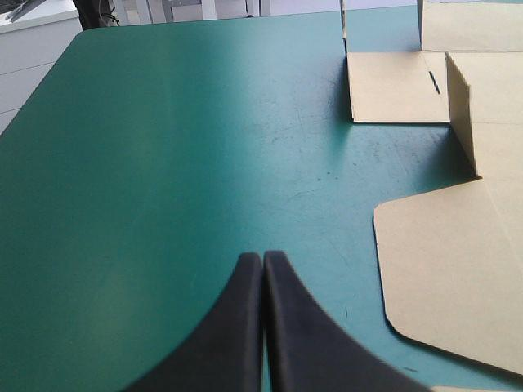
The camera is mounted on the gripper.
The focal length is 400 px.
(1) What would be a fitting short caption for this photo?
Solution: Tan panels on a green table
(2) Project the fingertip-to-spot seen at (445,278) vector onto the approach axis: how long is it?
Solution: 15.0 centimeters
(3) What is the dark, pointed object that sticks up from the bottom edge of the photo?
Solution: The gripper's fingers
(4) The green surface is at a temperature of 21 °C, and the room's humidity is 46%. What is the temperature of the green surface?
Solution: The green surface is at 21 °C.
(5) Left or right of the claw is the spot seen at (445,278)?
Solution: right
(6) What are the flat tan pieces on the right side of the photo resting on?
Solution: A green tabletop
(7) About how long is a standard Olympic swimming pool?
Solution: A standard Olympic swimming pool is 50 metres long.
